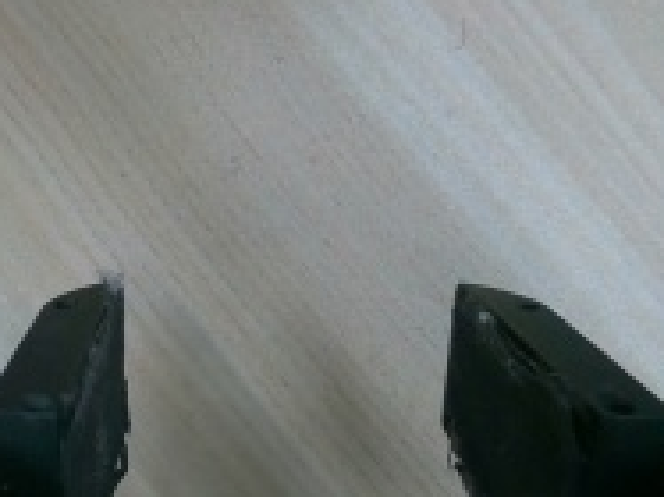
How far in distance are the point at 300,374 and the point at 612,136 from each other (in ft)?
0.23

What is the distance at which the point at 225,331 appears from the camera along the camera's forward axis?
0.13 m

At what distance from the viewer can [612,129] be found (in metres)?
0.14

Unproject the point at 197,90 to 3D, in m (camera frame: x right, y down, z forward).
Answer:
(-0.024, -0.027, 0.134)

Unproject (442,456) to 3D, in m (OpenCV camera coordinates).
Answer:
(0.018, 0.034, 0.129)

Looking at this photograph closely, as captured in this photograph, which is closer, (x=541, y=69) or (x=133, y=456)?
(x=133, y=456)

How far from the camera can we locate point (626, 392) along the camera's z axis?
0.250 feet

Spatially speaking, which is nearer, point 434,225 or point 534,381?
point 534,381

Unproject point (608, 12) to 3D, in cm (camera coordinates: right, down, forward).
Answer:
(4.9, -4.2, 14.9)

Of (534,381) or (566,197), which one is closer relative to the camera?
(534,381)

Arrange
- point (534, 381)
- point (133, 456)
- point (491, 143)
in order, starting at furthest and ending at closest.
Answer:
point (491, 143)
point (133, 456)
point (534, 381)

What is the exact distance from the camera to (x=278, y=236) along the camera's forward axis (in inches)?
5.17

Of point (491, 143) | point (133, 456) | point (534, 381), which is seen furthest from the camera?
point (491, 143)

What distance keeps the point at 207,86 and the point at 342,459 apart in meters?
0.07

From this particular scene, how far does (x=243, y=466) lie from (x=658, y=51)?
0.10m

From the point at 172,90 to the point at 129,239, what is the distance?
0.089 feet

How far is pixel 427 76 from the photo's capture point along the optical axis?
0.463 ft

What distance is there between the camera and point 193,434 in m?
0.12

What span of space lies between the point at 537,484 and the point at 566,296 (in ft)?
0.21

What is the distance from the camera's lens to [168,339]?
0.12 metres

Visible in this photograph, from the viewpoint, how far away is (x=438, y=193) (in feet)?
0.45

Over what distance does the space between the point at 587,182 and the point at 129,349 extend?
84 mm

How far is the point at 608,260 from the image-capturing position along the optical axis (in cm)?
14.0
